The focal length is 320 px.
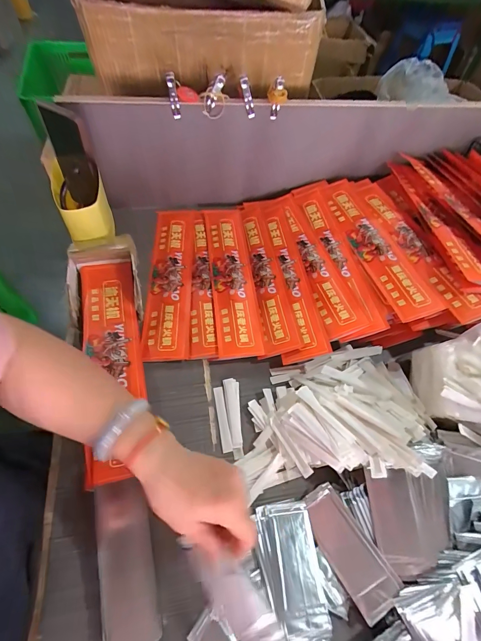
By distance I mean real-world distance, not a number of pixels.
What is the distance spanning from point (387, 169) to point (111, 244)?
568mm

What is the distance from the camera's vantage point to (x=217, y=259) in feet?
1.952

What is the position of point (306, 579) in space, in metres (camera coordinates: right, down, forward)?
(0.073, 0.284, 0.351)

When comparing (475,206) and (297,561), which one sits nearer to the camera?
(297,561)

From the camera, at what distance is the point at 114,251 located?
0.535 meters

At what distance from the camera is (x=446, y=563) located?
0.331 metres

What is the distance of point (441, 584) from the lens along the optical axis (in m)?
0.321

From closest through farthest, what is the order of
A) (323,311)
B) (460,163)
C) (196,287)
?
(323,311) → (196,287) → (460,163)

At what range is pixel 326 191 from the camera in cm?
64.8

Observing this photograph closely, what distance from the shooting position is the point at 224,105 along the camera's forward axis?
0.521m

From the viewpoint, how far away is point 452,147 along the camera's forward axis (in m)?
0.653

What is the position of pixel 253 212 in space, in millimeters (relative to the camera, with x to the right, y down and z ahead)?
(26, -222, 660)

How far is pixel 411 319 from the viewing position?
19.13 inches

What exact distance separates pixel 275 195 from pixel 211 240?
186 mm

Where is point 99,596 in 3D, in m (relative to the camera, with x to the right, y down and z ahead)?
(-0.150, 0.292, 0.340)

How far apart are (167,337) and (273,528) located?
29.5 centimetres

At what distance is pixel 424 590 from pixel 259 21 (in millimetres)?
798

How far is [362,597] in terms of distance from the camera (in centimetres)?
34.2

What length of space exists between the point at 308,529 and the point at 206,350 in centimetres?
26.8

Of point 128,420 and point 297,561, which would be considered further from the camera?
point 297,561

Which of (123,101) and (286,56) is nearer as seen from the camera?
(123,101)

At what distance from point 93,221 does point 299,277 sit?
346mm

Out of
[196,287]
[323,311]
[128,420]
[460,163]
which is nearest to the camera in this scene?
[128,420]
